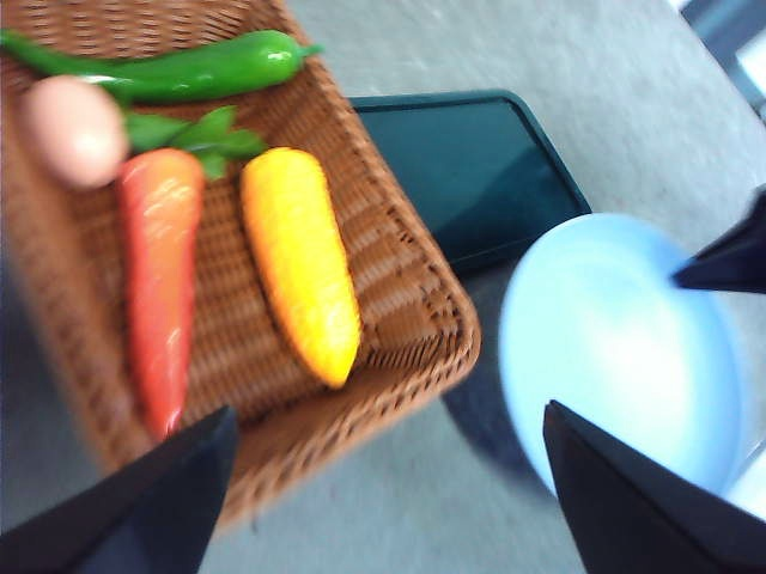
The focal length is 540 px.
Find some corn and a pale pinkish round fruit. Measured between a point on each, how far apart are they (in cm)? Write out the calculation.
Corn: pixel (299, 276), depth ≈ 28.4 cm
Pale pinkish round fruit: pixel (72, 128), depth ≈ 26.8 cm
Offset across the image ≈ 13.0 cm
Depth offset = 28.4 − 26.8 = 1.6 cm
Straight-line distance = √(offset across the image² + depth offset²) = √(13.0² + 1.6²) = 13.1 cm
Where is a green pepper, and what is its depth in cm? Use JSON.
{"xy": [180, 69], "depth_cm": 32.3}
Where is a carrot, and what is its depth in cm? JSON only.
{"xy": [159, 287], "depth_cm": 26.0}
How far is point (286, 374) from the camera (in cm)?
30.1
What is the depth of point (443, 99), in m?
0.49
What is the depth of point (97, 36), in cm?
32.3
